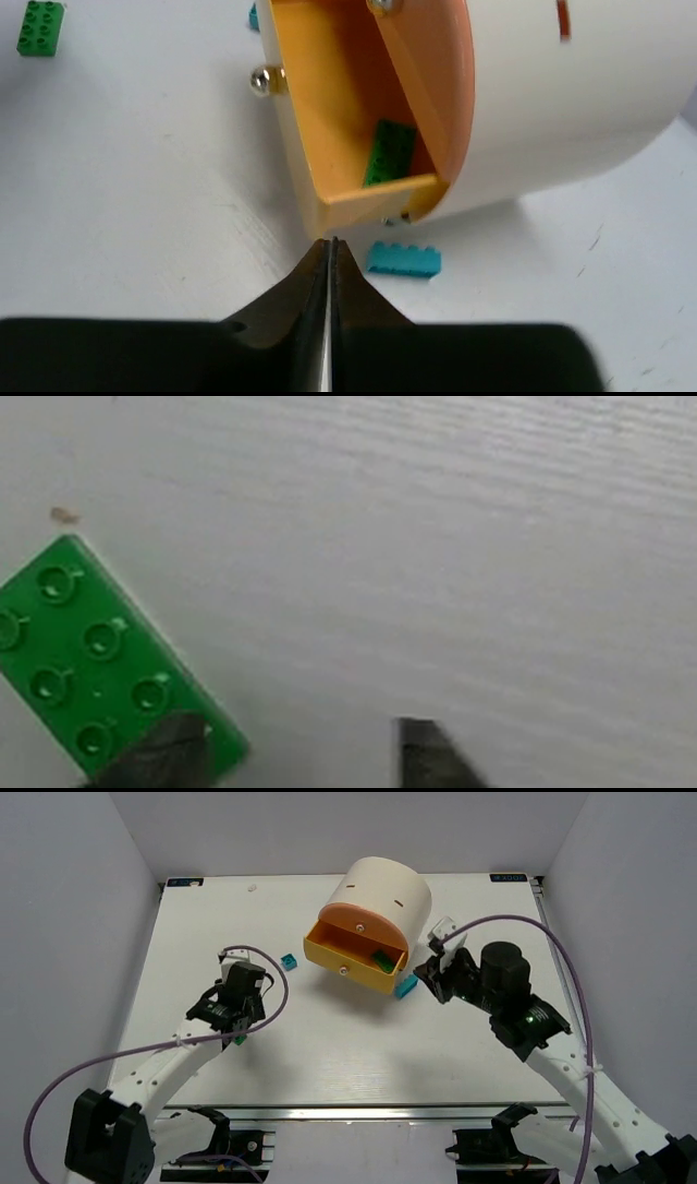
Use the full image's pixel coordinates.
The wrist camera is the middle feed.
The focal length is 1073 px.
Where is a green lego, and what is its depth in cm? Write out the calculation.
Location: (91, 661)
Edge pixels: (49, 732), (162, 638)
Apparent size = √((162 - 49)² + (732 - 638)²) = 147 px
True size ≈ 3.3 cm
Depth = focal length · true size / apparent size = 1073 · 3.3 / 147 = 24.1 cm
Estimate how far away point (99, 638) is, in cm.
23.7
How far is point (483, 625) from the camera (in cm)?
24.0
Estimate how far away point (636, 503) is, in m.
0.236
